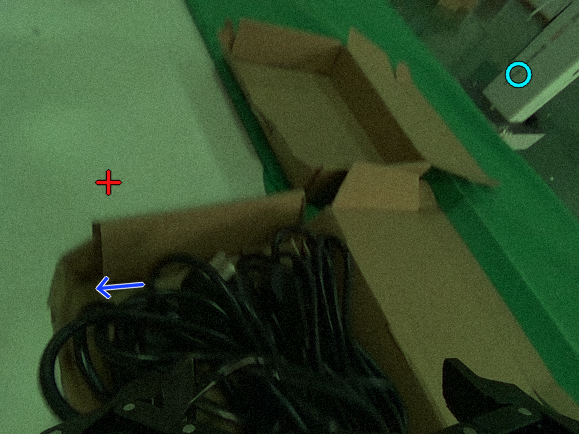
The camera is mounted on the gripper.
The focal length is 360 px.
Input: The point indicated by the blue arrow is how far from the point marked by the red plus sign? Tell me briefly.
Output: Just about 10.5 centimetres.
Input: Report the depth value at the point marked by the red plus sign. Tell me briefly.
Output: About 30.9 centimetres.
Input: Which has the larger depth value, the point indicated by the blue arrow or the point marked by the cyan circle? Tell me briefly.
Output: The point marked by the cyan circle.
